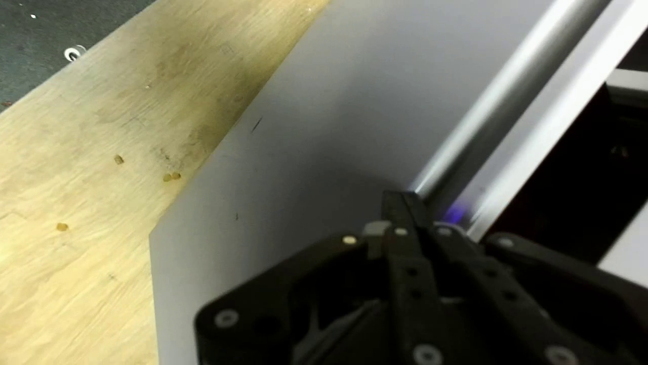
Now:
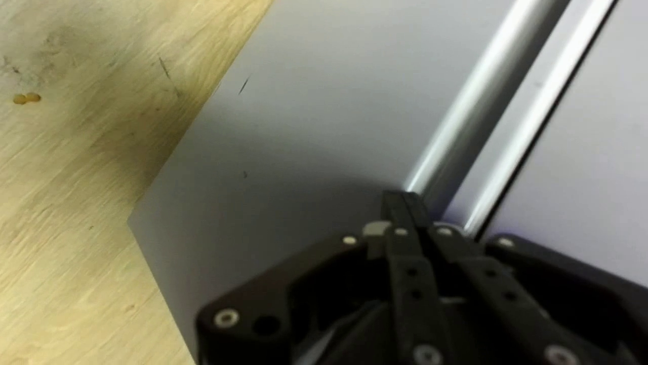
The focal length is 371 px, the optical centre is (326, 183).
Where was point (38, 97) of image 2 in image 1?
[179, 175]
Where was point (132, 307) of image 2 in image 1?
hidden
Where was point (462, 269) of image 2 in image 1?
on the gripper
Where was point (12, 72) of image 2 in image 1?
[165, 159]
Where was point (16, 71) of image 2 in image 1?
[167, 158]
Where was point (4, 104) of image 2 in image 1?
[157, 181]
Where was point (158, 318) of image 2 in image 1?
hidden
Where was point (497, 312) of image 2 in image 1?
on the gripper
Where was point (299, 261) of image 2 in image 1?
on the gripper
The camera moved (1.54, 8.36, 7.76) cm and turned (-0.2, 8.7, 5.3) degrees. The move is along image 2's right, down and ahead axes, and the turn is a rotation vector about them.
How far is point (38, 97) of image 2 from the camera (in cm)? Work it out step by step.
Same point in image 1: (179, 175)
Lens distortion: small
With the camera's turn undone = (179, 175) rotated by (0.2, -8.7, -5.3) degrees = (109, 190)
Parallax in y = 190 - 97 = 93 px
Pixels from centre = 190 - 183 = 7 px
Depth = (focal length * move down - pixels from centre * move ahead) / parallax = (371 * 8.36 - 7 * 7.76) / 93 = (3101.56 - 54.32) / 93 = 3047.24 / 93 = 32.8 cm
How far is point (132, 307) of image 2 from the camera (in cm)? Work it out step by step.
Same point in image 1: hidden, so can't triangulate
Depth ≈ 43.7 cm
